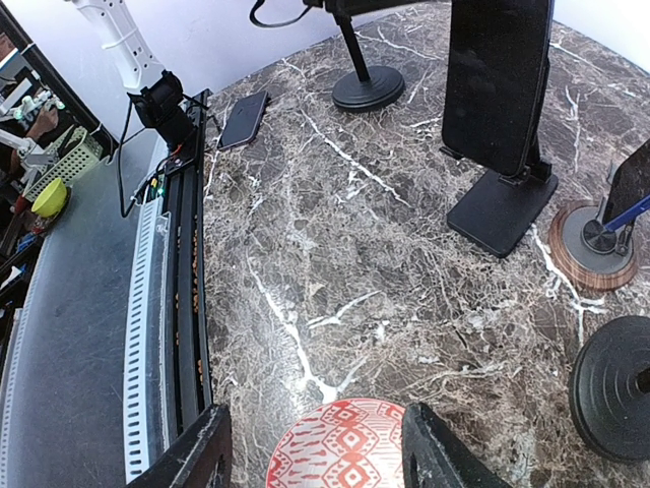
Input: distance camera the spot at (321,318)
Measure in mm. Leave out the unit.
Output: 308
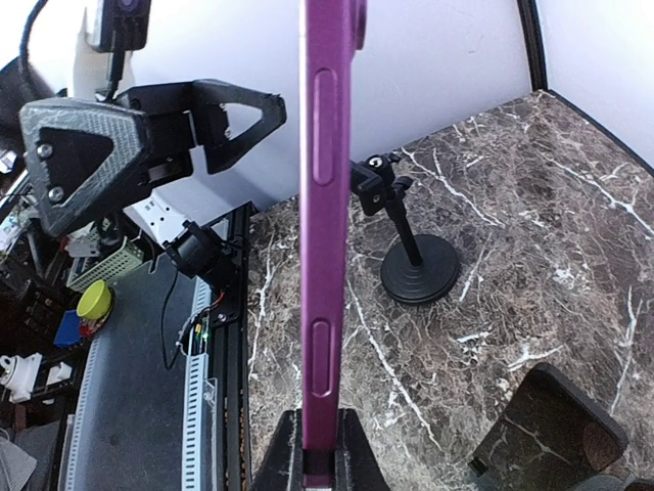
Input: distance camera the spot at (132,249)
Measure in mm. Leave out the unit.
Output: 830
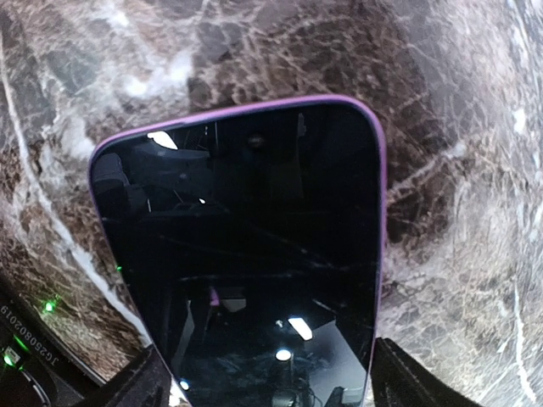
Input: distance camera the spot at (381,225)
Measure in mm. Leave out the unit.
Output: 79
